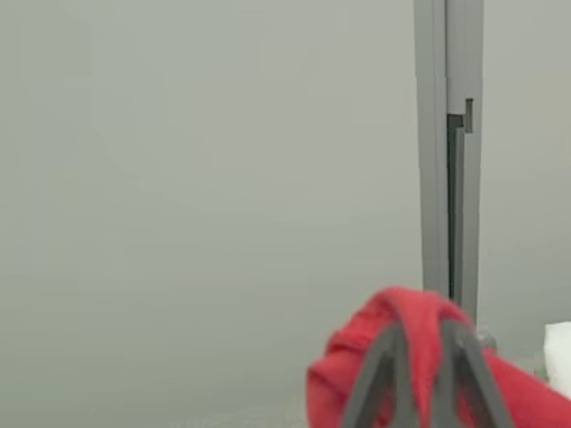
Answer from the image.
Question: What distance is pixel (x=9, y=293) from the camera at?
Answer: around 72.7 centimetres

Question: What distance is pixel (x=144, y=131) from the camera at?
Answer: around 69.6 centimetres

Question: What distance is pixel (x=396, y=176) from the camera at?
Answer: around 72.6 centimetres

